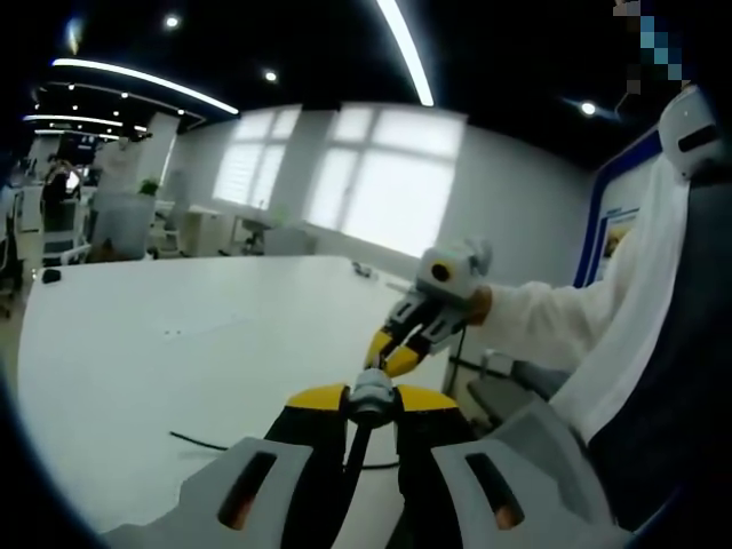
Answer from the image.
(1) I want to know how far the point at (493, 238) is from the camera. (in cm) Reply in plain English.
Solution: The distance from the camera to the point at (493, 238) is 220.6 centimeters.
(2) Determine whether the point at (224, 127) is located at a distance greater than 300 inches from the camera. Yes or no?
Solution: no
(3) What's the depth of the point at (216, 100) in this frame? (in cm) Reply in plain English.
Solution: The z-distance from the camera to the point at (216, 100) is 238.4 centimeters.
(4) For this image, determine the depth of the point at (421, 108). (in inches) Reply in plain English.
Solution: The point at (421, 108) sits 89.8 inches from the camera.
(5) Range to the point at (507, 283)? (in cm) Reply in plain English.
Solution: Looking through the camera, the point at (507, 283) is about 219.5 centimeters away.
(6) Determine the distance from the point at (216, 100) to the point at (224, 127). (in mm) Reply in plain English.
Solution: The actual distance between the point at (216, 100) and the point at (224, 127) is close to 1000 millimeters.
